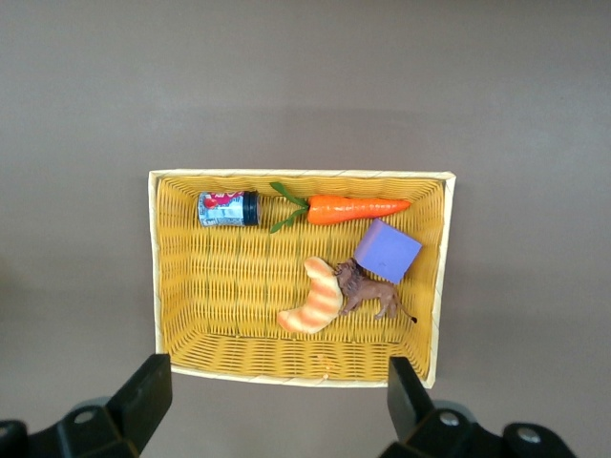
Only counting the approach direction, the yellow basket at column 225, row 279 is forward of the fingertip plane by 15.2 in.
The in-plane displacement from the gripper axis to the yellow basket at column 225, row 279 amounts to 4.3 in left and 2.3 in down.
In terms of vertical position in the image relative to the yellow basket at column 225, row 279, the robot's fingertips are further down.
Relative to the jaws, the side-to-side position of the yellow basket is 4.3 in left.
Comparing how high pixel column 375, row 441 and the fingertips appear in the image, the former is lower.
